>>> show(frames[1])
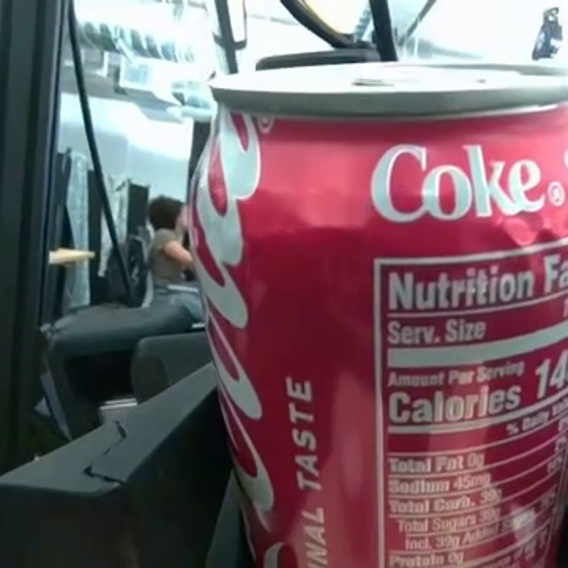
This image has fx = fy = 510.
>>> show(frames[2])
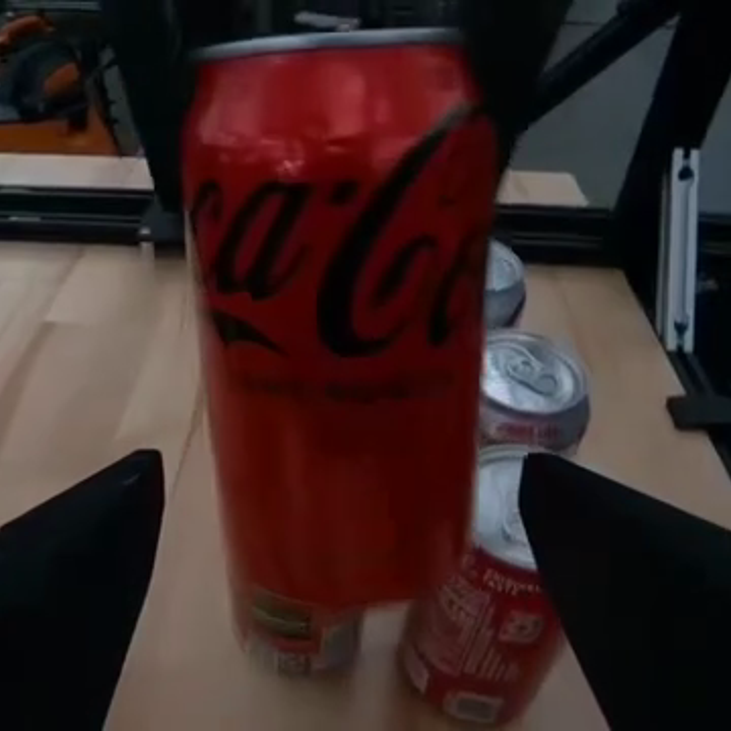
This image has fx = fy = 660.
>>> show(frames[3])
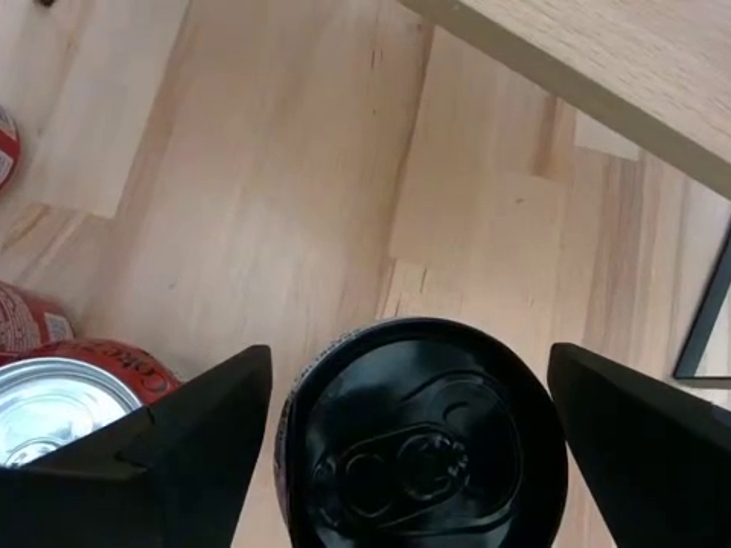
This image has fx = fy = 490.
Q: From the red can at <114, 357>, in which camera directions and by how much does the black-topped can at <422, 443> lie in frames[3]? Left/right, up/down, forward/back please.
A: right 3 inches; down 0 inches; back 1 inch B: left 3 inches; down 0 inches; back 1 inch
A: A
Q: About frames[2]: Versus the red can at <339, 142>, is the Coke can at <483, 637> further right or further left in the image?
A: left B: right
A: B
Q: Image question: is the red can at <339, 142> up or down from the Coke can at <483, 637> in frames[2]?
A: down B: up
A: B
